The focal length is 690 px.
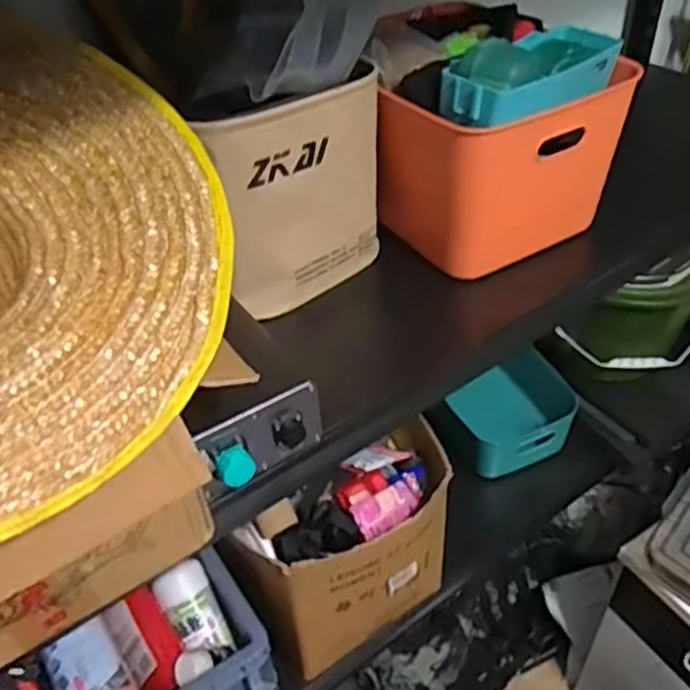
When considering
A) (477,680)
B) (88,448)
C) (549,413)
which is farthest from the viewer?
(477,680)

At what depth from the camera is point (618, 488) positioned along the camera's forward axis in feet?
4.975

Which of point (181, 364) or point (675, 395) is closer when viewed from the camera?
point (181, 364)

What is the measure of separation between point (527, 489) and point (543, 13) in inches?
32.75

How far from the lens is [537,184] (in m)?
0.762

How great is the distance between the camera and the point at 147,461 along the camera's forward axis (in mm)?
458

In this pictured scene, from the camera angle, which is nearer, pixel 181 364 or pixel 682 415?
pixel 181 364

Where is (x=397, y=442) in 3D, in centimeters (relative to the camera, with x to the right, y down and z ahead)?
(7.6, 14.0, 99.7)

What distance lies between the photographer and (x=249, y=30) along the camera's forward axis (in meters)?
0.610

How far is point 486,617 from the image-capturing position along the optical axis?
135.9 cm

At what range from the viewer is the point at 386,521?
33.82 inches

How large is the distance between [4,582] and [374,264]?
54.9 cm

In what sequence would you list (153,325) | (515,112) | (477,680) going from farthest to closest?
(477,680) > (515,112) > (153,325)

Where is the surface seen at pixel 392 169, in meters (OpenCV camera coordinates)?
(0.054, -0.200, 0.792)

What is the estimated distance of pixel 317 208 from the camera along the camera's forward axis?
2.493 ft

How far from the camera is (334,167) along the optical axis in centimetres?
74.7

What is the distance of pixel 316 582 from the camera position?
2.684ft

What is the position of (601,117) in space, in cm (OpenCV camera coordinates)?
(27.8, -24.7, 75.3)

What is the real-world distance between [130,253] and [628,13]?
1110 millimetres

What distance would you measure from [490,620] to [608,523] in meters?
0.343

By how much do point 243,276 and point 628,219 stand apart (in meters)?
1.004

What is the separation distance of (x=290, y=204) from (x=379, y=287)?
163 mm
